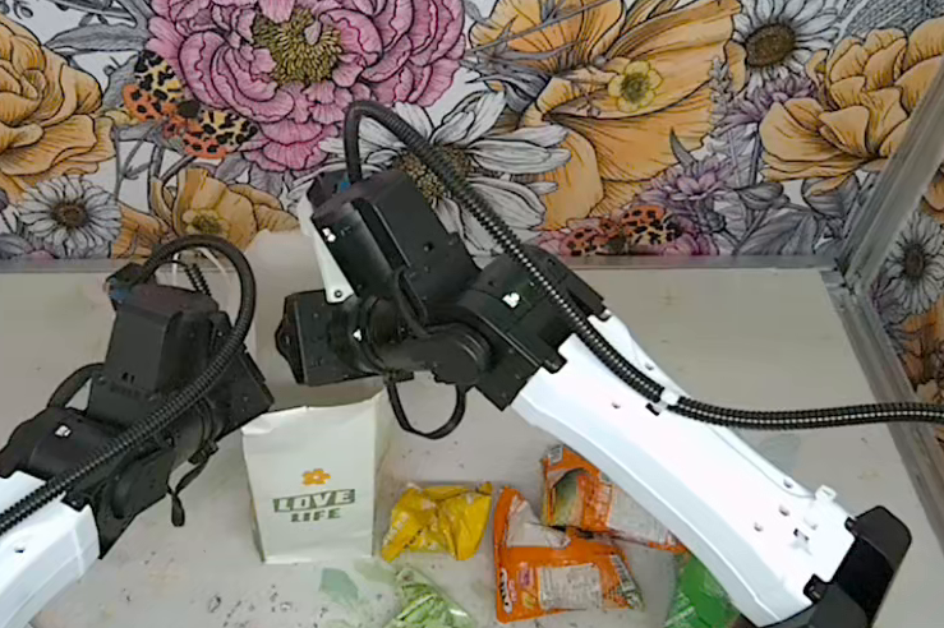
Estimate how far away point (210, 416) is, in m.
0.682
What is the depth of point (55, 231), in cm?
124.8
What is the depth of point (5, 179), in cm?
117.9
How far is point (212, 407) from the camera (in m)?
0.689
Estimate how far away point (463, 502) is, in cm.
90.8
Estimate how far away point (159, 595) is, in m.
0.950
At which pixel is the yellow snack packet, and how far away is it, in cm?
(454, 520), 90.7 cm
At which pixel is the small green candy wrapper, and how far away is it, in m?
(423, 614), 0.896 m
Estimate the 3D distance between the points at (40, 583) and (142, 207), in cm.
76.6
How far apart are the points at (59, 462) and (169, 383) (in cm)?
7.8
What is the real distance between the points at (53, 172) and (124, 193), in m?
0.086
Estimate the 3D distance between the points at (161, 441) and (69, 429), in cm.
5.8
